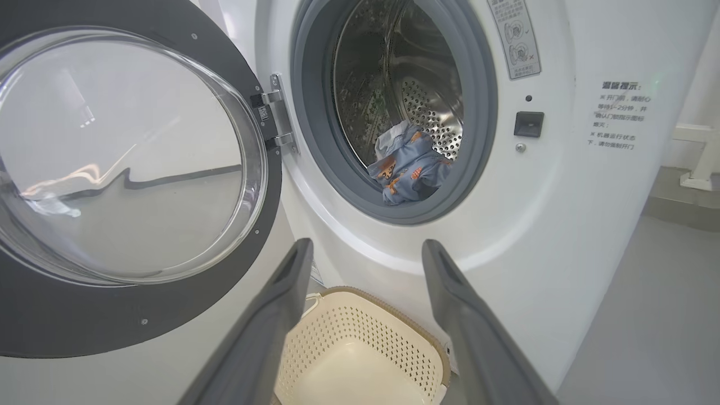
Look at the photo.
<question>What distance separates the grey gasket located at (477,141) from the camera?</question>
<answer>28.4 cm</answer>
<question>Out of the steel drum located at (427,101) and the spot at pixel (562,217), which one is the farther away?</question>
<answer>the steel drum located at (427,101)</answer>
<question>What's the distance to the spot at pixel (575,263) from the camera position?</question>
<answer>25.5 cm</answer>
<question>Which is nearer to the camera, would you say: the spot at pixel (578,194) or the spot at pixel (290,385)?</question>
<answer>the spot at pixel (578,194)</answer>
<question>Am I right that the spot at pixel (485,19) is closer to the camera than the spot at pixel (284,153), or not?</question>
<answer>yes</answer>
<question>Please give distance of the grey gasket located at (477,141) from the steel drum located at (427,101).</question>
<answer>44.8 cm</answer>
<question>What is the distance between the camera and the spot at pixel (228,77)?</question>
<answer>42.5 cm</answer>
